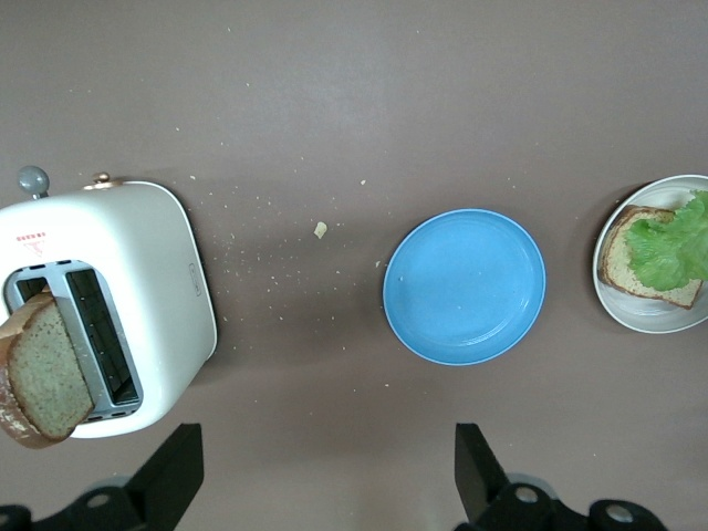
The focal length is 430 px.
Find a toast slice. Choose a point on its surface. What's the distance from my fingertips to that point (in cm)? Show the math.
Where the fingertips would meet: at (330, 432), depth ≈ 16.4 cm
Toast slice: at (45, 397), depth ≈ 33.2 cm
Forward = object depth − fingertip depth = 33.2 − 16.4 = 16.8 cm
Right of the fingertips ≈ -23.3 cm
Down from the fingertips ≈ 3.8 cm
Distance = √(forward² + right² + down²) = √(16.8² + (-23.3)² + 3.8²) = 29.0 cm
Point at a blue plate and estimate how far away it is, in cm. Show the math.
Pixel: (466, 277)
Opposite edges: (384, 287), (544, 287)
Size in the image = 544 − 384 = 160 px
True size ≈ 19.7 cm
Depth = focal length × true size / size in the image = 430 × 19.7 / 160 = 52.9 cm
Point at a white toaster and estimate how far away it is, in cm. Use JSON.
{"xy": [112, 246], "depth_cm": 35.0}
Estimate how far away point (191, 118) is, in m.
0.475
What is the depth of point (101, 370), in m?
0.383
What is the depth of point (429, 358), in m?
0.537
